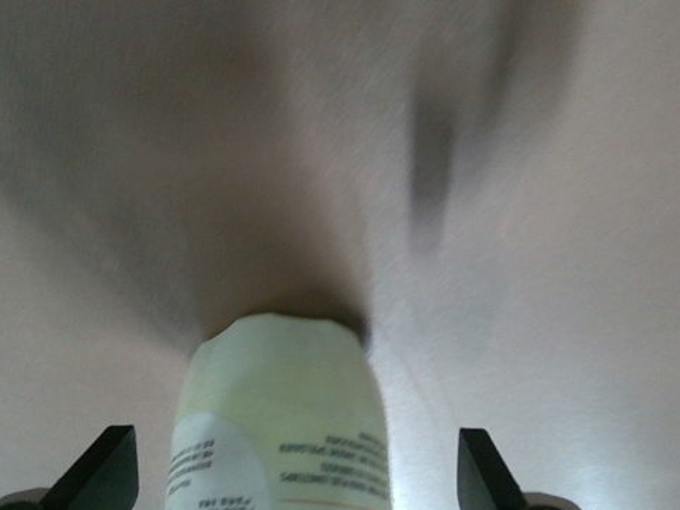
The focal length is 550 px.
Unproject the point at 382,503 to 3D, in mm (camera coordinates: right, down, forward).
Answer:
(13, 74, 161)

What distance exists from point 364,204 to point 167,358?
116 mm

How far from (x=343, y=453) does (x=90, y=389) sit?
139mm

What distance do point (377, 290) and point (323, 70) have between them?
0.09 m

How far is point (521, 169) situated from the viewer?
0.466 feet

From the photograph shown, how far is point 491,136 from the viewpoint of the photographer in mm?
133

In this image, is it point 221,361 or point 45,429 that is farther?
point 45,429

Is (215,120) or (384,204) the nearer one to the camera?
(215,120)

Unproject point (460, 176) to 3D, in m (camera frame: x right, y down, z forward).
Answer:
(0.031, -0.021, 0.143)

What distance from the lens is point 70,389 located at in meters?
0.24

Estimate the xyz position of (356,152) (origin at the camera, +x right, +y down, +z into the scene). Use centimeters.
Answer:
(0.4, -2.6, 13.6)

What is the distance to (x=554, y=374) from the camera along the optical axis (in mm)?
238

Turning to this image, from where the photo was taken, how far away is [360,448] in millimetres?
163

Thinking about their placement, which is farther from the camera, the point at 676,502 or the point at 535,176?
the point at 676,502

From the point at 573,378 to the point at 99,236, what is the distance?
20.3cm

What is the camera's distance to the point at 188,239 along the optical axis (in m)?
0.16

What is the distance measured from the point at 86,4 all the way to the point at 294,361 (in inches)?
4.42

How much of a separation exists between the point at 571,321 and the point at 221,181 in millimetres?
139

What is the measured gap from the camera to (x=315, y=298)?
0.19m

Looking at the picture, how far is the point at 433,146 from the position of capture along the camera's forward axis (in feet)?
0.44

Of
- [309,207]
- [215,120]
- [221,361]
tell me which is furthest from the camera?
[221,361]

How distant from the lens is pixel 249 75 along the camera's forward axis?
0.12m

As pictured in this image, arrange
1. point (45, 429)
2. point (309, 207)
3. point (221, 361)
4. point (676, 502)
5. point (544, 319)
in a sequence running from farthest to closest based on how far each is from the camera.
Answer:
point (676, 502), point (45, 429), point (544, 319), point (221, 361), point (309, 207)
